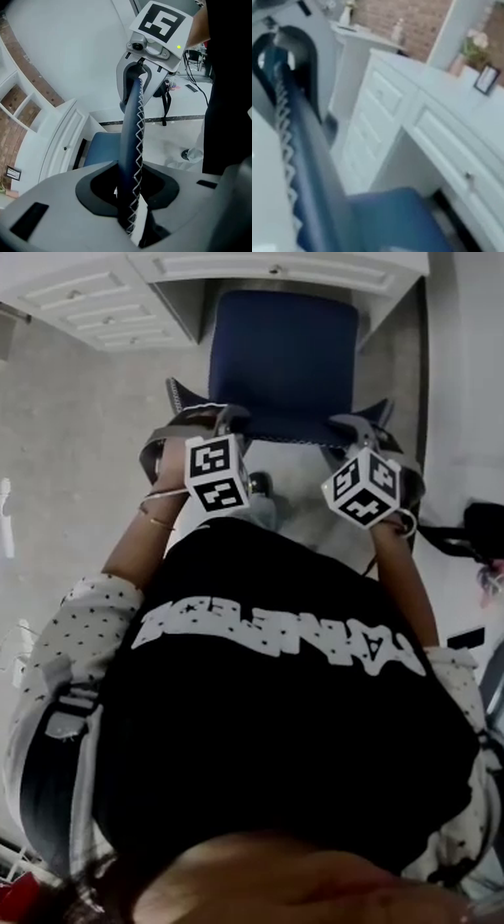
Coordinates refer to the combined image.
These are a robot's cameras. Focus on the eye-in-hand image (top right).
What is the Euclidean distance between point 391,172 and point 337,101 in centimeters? 99 cm
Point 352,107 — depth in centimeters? 172 cm
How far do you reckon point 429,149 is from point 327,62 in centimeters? 47 cm
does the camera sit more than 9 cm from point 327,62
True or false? true
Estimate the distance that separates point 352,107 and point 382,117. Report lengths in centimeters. 98 cm
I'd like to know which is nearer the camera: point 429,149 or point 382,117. point 429,149
